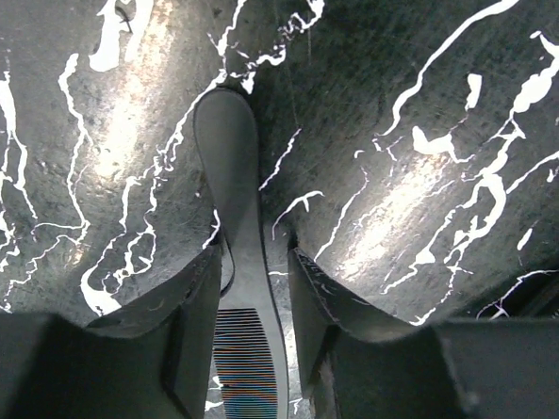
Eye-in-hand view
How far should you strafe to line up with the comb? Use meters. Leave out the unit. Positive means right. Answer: -0.002
